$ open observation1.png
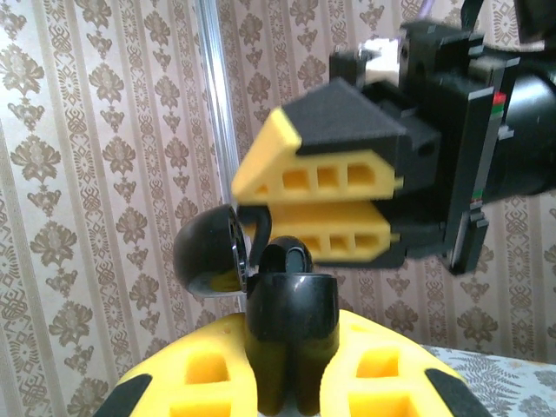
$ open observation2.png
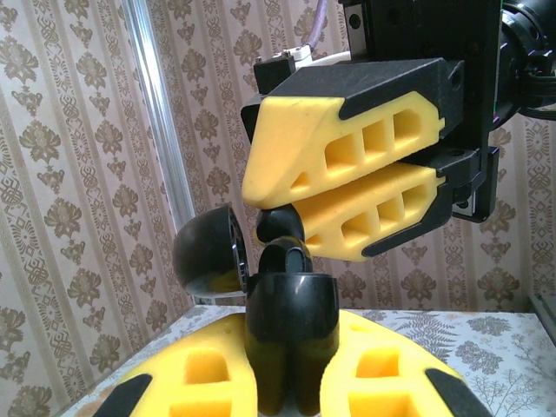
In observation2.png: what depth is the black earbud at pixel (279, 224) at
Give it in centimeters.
The depth is 9.9 cm.

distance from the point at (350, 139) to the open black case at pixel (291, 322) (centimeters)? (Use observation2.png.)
roughly 5.7 cm

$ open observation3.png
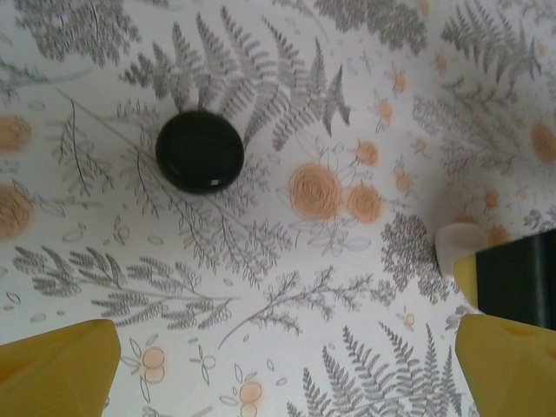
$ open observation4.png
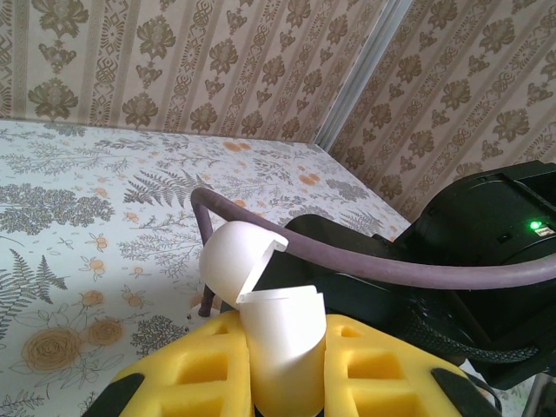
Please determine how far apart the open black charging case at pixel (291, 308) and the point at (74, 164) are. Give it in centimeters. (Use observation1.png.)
62.6 cm or so.

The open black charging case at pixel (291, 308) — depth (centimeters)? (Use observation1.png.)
Somewhere near 6.5 cm.

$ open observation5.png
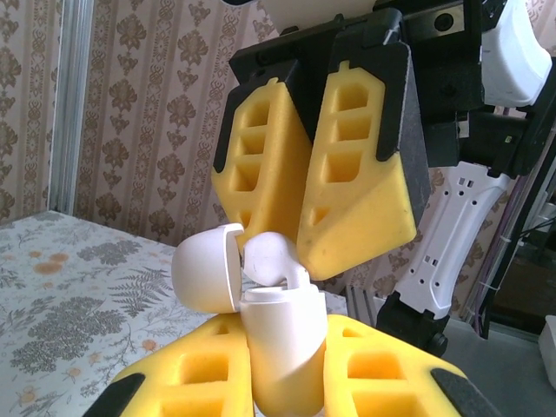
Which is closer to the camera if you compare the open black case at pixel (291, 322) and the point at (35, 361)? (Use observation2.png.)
It's the open black case at pixel (291, 322).

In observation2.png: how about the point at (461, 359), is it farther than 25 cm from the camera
yes

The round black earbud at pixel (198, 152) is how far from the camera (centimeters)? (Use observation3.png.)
About 18.4 cm from the camera.

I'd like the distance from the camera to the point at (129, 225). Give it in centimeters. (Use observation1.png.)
Approximately 65.4 cm.

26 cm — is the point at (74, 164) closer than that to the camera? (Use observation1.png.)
no

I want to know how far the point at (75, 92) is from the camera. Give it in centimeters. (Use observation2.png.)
It's 64.4 cm away.

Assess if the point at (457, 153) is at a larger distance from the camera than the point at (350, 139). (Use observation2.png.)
yes

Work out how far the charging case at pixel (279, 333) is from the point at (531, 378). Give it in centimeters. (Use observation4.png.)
Best guess: 65.1 cm.

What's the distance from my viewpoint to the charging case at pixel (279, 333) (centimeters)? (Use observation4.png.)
About 7.3 cm.

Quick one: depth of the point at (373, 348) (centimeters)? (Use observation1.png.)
The depth is 6.9 cm.

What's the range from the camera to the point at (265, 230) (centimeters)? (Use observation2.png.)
That's 9.9 cm.

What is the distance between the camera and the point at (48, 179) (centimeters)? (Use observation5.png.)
The point at (48, 179) sits about 79.4 cm away.

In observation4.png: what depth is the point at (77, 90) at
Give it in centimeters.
It's about 55.8 cm away.

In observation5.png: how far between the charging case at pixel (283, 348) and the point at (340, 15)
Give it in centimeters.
13.4 cm

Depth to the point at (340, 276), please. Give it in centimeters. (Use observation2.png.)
The depth is 74.9 cm.

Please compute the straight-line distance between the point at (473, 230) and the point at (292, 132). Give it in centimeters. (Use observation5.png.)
About 37.0 cm, straight-line.

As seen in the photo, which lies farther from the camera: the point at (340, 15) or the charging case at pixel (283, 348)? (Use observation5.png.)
I'd go with the point at (340, 15).

